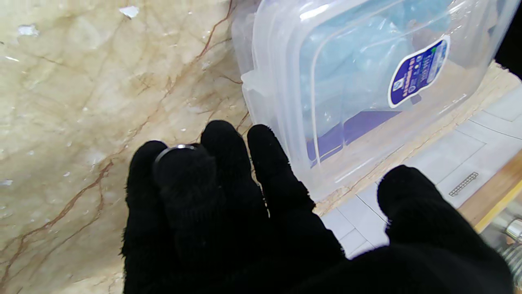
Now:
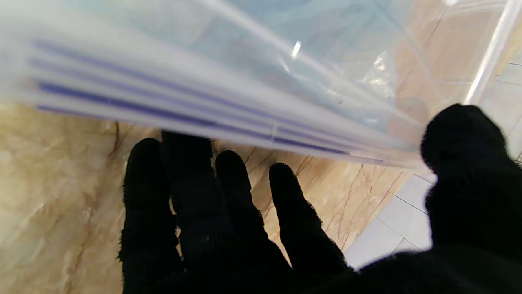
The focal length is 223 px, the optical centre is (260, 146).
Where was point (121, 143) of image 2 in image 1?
[206, 52]
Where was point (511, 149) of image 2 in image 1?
[453, 182]
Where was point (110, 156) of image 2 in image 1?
[196, 58]
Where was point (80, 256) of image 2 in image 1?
[143, 125]
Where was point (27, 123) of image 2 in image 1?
[165, 11]
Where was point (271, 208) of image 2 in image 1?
hidden
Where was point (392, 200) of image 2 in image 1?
[354, 196]
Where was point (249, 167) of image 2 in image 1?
hidden
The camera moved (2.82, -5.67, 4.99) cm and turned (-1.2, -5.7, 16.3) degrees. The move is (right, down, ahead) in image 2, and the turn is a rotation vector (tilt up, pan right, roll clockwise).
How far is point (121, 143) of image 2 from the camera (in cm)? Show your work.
In image 1: (206, 52)
Lens distortion: small
Corrected for the turn = (206, 52) rotated by (1.2, 5.7, -16.3) degrees = (204, 64)
Parallax in x = 204 - 121 = 83 px
Pixels from centre = 204 - 260 = -56 px
Depth = (focal length · move right - pixels from centre · move ahead) / parallax = (223 · 2.82 - (-56) · 4.99) / 83 = (628.86 - (-279.44)) / 83 = 908.3 / 83 = 10.9 cm
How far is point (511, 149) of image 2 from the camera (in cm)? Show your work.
In image 1: (453, 182)
Lens distortion: too large to triangulate
Depth by eye ≈ 33.3 cm
